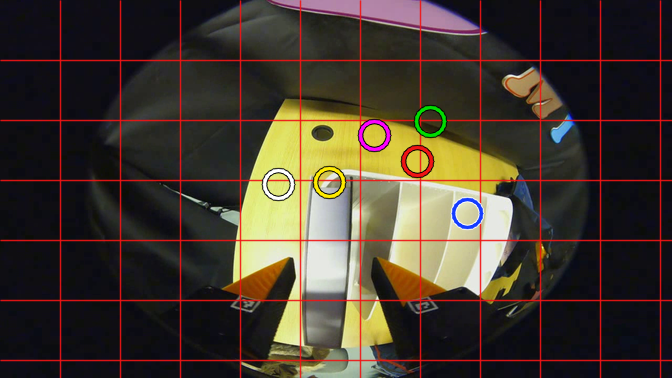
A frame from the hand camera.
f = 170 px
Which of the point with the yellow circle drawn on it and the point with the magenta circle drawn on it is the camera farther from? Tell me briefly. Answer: The more distant is the point with the magenta circle drawn on it.
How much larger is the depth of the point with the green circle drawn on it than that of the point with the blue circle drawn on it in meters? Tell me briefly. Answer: The gap is 0.126 meters.
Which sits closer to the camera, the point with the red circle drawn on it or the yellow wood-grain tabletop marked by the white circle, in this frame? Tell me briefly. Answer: It's the yellow wood-grain tabletop marked by the white circle.
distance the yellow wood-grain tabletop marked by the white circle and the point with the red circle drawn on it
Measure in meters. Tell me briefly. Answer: Estimated: 0.353 meters.
